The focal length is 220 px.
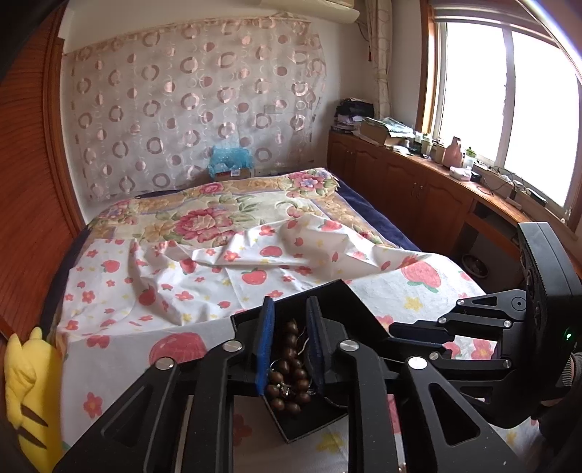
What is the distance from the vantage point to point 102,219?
0.833m

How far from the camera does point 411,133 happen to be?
138.2 cm

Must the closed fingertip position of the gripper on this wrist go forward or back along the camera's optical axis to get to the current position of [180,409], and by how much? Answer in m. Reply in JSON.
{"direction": "back", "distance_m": 0.077}

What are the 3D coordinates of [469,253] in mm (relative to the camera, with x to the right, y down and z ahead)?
(1315, 46, 1268)

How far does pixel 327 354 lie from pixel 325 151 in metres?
2.258

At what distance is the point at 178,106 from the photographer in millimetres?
1330

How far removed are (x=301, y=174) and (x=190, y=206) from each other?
0.680 meters

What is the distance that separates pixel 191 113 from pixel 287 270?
155.4 cm

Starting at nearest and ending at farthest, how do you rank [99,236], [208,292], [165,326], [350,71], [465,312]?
[465,312]
[165,326]
[208,292]
[99,236]
[350,71]

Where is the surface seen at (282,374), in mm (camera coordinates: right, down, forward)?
(-8, 120, 187)

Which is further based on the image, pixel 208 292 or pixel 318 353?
pixel 208 292

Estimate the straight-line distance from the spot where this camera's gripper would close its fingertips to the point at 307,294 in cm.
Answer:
9.9

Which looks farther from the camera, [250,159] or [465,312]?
[250,159]

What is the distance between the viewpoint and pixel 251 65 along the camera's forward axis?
1345mm

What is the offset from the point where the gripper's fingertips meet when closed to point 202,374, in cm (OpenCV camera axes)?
(-2.8, 0.6, -7.1)

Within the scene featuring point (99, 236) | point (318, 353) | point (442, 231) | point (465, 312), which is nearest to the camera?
point (318, 353)

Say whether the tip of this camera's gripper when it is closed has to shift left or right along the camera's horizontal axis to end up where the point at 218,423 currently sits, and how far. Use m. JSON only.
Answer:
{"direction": "left", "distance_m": 0.018}

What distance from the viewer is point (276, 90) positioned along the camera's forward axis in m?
1.543

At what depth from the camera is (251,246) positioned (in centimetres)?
80.5

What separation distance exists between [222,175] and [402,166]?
1347mm

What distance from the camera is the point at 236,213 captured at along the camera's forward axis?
1.004m

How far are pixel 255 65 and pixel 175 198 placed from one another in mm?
1281

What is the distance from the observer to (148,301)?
1.794ft

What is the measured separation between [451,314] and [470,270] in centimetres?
148.3

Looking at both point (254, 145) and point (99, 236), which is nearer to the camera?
point (99, 236)

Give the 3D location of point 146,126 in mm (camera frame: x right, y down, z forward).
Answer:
(-1138, -954, 1306)

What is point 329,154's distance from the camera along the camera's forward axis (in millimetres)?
2090
